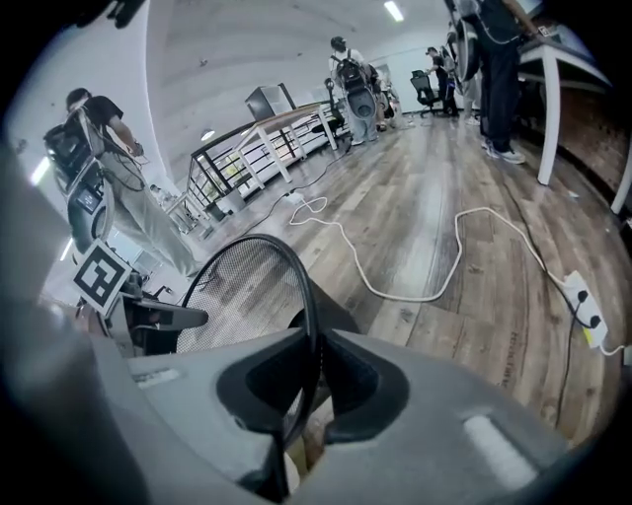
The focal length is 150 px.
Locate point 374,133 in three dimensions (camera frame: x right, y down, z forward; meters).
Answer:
(0.808, -1.738, 1.689)

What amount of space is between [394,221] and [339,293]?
372 mm

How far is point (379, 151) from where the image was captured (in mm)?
1274

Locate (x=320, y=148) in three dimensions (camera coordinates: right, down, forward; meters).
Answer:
(0.056, -2.346, 2.836)

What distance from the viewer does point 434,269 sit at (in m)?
0.369

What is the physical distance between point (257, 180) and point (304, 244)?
1.946m

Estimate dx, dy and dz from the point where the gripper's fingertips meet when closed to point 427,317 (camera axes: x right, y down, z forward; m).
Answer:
(0.276, 0.098, 0.196)

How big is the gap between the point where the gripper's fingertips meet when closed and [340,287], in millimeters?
375

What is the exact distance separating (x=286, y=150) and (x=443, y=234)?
10.068ft

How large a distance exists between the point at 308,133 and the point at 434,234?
3498 millimetres

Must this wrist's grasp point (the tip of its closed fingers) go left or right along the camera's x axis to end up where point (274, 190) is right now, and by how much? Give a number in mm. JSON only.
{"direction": "left", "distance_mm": 545}

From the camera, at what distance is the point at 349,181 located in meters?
0.998

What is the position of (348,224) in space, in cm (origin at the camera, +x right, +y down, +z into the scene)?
(14.0, -14.5, 67.1)

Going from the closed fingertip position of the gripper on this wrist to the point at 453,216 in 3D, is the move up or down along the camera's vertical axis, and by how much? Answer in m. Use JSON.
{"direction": "up", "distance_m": 0.204}

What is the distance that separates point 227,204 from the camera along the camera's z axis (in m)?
1.797

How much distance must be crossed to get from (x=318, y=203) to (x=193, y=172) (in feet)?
8.967

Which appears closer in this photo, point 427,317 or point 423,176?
point 427,317

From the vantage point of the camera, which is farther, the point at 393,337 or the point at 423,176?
the point at 423,176

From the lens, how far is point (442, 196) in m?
0.533

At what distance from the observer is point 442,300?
30.7 centimetres

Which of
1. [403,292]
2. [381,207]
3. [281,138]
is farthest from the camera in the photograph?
[281,138]

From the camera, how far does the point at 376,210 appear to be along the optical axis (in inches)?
25.79

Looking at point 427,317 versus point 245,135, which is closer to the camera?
point 427,317

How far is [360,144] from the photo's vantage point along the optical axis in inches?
70.76

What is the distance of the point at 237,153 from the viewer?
1.752 metres

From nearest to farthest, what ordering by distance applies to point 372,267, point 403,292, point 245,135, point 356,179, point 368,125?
point 403,292, point 372,267, point 356,179, point 245,135, point 368,125

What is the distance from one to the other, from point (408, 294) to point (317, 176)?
141.4 cm
